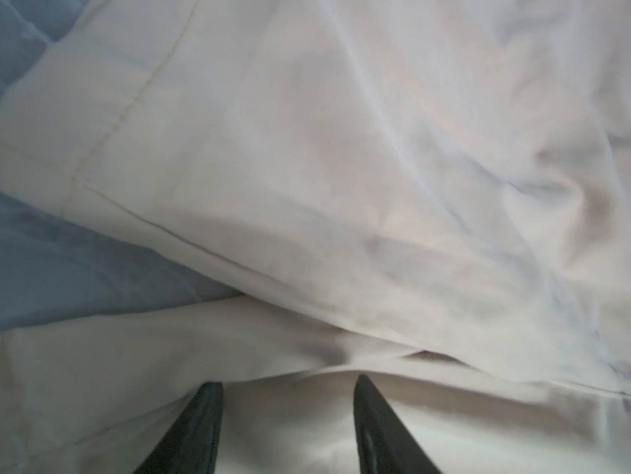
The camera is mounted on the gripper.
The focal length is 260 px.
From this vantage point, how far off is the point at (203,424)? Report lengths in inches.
~2.8in
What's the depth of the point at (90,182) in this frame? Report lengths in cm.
~8.1cm
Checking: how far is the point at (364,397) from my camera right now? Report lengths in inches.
~3.4in
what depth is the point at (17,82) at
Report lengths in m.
~0.075m
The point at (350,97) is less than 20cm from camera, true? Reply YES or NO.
YES
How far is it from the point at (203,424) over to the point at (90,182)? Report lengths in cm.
~8.0cm
